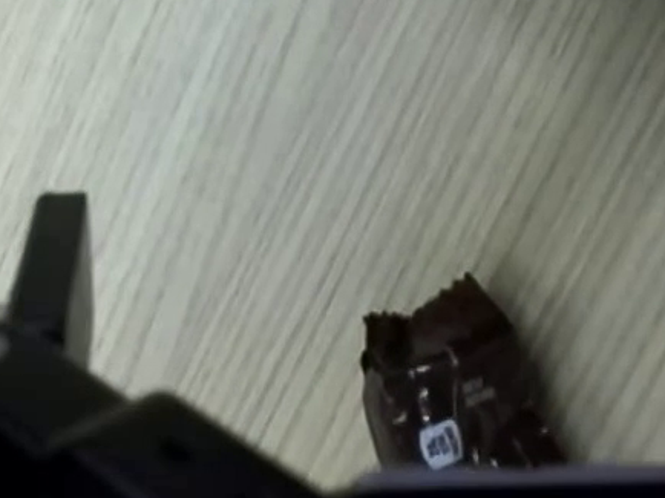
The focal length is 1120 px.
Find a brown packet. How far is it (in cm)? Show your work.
Pixel: (460, 379)
Opposite edges: (367, 422), (534, 361)
Apparent size = √((534 − 367)² + (422 − 361)²) = 178 px
Actual size ≈ 3.4 cm
Distance = focal length × actual size / apparent size = 1120 × 3.4 / 178 = 21.4 cm
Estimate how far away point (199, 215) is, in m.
0.247
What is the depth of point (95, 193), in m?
0.256
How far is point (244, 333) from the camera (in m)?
0.242
